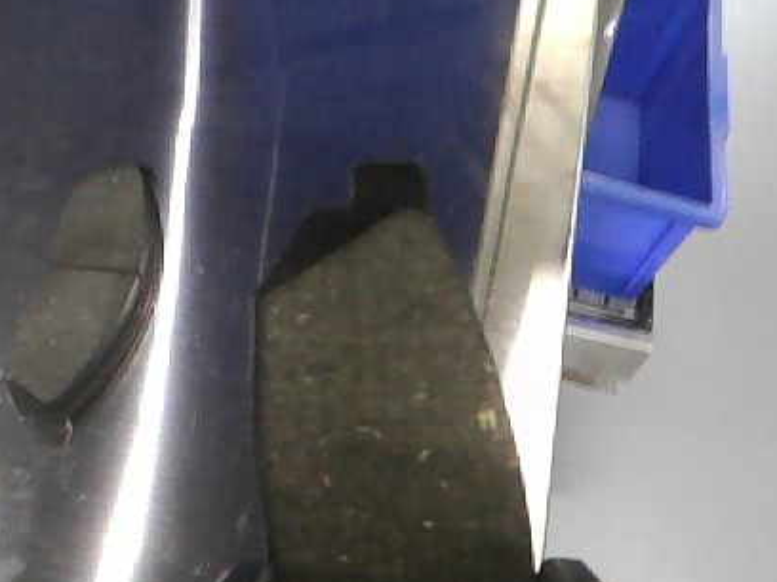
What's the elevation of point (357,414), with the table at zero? It's 17.4 cm up.
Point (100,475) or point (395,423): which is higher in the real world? Point (395,423) is higher.
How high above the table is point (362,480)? It's 17.0 cm up.
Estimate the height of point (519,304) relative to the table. Its height is 0.0 cm.
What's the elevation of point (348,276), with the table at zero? Its height is 18.3 cm.
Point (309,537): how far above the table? Its height is 16.7 cm.
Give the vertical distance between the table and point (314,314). Its height is 18.1 cm.
